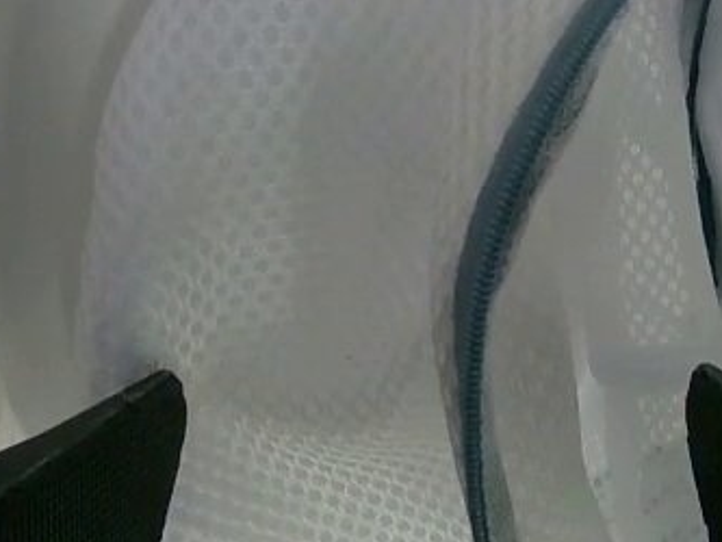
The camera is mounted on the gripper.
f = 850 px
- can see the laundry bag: yes
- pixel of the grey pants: not found
